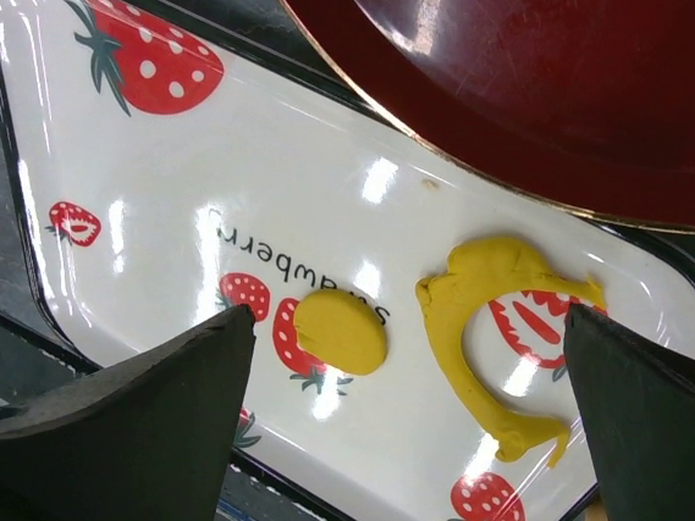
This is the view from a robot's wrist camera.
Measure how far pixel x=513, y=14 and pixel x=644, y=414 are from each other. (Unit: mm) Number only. 128
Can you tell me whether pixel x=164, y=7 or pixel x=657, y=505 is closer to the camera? pixel x=657, y=505
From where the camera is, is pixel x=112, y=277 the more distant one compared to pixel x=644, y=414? yes
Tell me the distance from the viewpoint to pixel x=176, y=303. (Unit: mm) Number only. 332
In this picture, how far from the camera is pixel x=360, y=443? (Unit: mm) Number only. 315
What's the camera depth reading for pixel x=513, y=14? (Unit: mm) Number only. 162
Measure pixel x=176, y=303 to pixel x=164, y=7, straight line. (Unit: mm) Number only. 175
